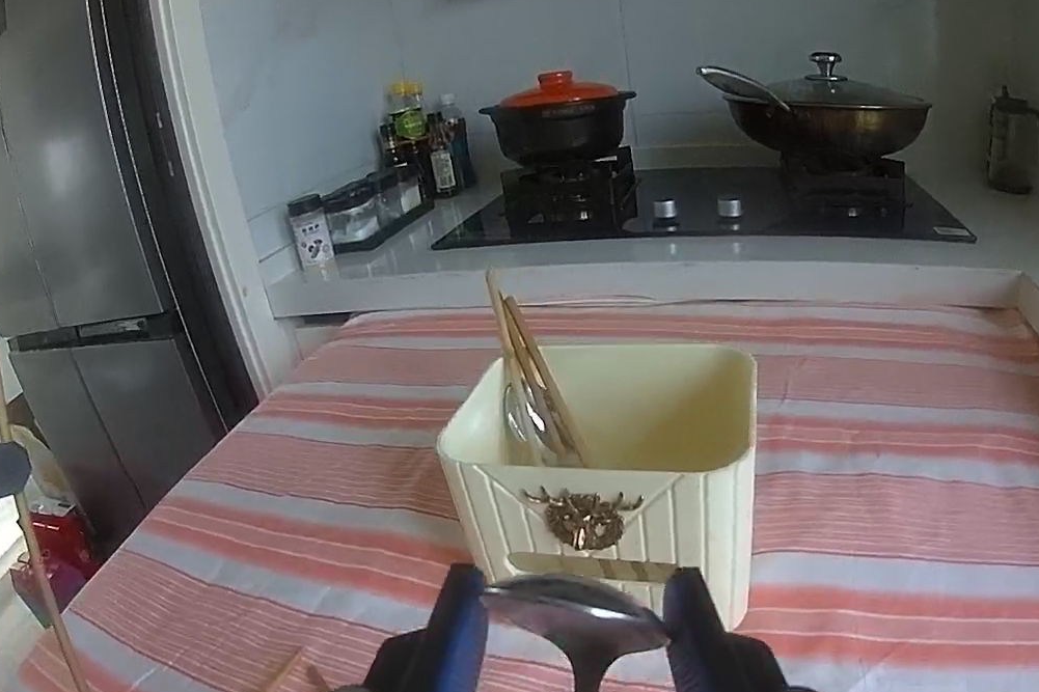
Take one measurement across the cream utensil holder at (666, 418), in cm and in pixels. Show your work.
Physical span: about 15.4 cm
Edge pixels: (445, 474), (752, 487)
Span in pixels = sqrt((752 - 445)^2 + (487 - 474)^2) = 307 px
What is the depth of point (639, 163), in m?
1.212
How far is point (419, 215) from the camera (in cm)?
111.4
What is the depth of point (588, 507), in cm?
30.6
